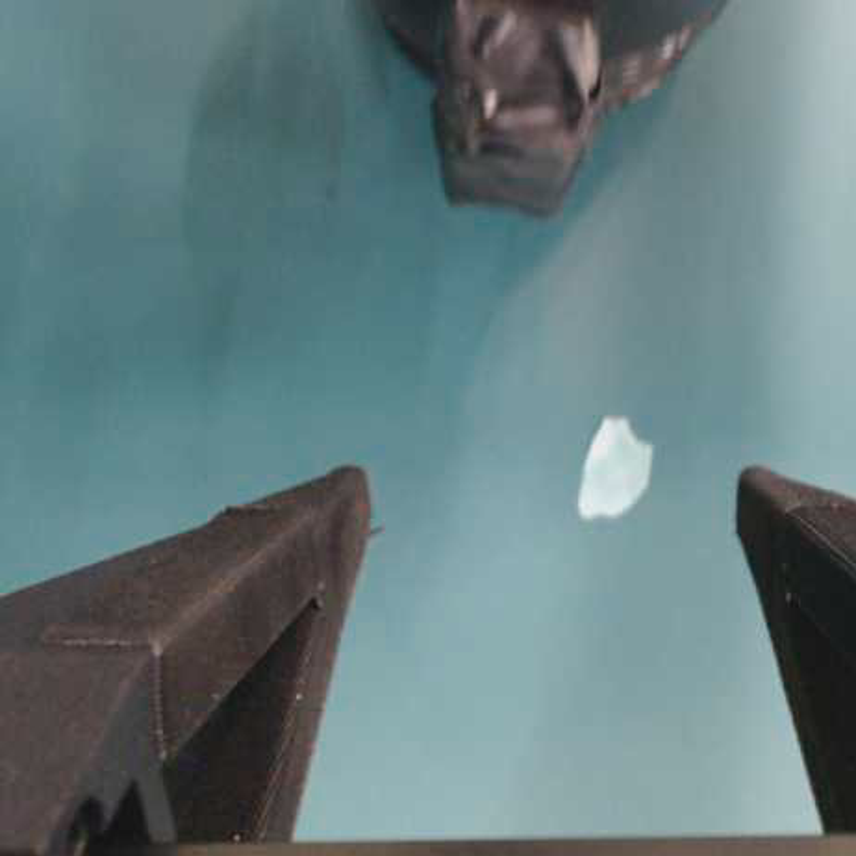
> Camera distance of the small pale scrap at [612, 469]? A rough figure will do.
Looks like 21 centimeters.
